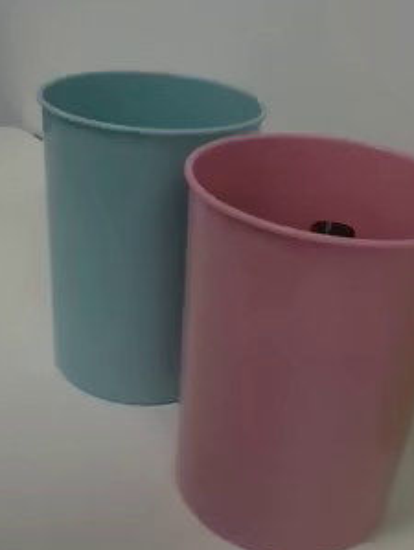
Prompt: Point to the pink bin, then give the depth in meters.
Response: (313, 400), 0.38 m

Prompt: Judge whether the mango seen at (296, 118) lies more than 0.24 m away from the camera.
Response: Not in view.

